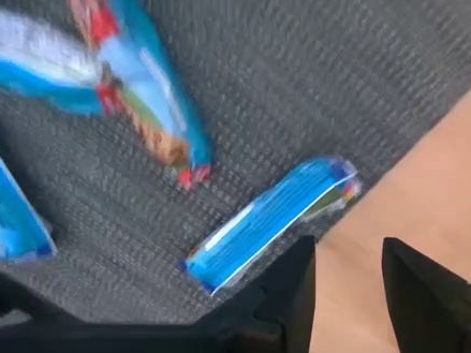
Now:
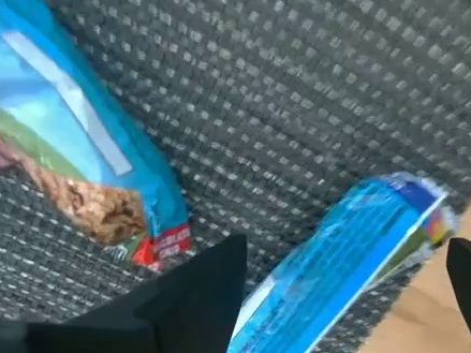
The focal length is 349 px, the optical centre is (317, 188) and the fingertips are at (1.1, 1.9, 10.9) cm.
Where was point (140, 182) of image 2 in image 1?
[190, 137]
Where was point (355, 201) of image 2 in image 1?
[303, 168]
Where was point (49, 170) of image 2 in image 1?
[146, 122]
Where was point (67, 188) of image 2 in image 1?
[153, 133]
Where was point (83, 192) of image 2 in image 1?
[162, 136]
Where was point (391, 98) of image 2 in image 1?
[339, 112]
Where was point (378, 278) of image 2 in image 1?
[309, 213]
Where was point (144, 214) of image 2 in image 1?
[189, 154]
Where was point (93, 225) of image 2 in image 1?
[164, 155]
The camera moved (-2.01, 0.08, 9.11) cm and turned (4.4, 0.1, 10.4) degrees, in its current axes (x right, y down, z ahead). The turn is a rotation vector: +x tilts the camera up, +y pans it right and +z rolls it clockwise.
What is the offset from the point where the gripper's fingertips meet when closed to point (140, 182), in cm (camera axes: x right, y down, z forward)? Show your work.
In image 1: (190, 137)
Lens distortion: small
With the camera's turn undone = (190, 137) rotated by (-4.4, -0.1, -10.4) degrees = (185, 188)
Disparity in x = 185 - 140 = 45 px
Pixels from centre = 185 - 317 = -132 px
Depth = (focal length * move right - pixels from centre * move ahead) / disparity = (349 * (-2.01) - (-132) * 9.11) / 45 = (-701.49 - (-1202.52)) / 45 = 501.03 / 45 = 11.1 cm
Right of the camera = (x - centre x) * depth / focal length = (140 - 317) * 11.1 / 349 = -5.6 cm
Down from the camera = (y - centre y) * depth / focal length = (182 - 188) * 11.1 / 349 = -0.2 cm
From the fingertips = (right, down, depth) - fingertips = (-5.6, -0.2, 11.1) - (1.1, 1.9, 10.9) = (-6.7, -2.1, 0.2) cm
If I closed now, would that point be between the fingertips? no
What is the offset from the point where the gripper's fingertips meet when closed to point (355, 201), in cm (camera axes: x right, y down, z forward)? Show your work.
In image 1: (303, 168)
Lens distortion: small
With the camera's turn undone = (303, 168) rotated by (-4.4, -0.1, -10.4) degrees = (301, 198)
Disparity in x = 301 - 355 = -54 px
Pixels from centre = 301 - 317 = -16 px
Depth = (focal length * move right - pixels from centre * move ahead) / disparity = (349 * (-2.01) - (-16) * 9.11) / (-54) = (-701.49 - (-145.76)) / (-54) = -555.73 / (-54) = 10.3 cm
Right of the camera = (x - centre x) * depth / focal length = (355 - 317) * 10.3 / 349 = 1.1 cm
Down from the camera = (y - centre y) * depth / focal length = (201 - 188) * 10.3 / 349 = 0.4 cm
From the fingertips = (right, down, depth) - fingertips = (1.1, 0.4, 10.3) - (1.1, 1.9, 10.9) = (0.0, -1.5, -0.6) cm
If I closed now, would that point be between the fingertips? maybe
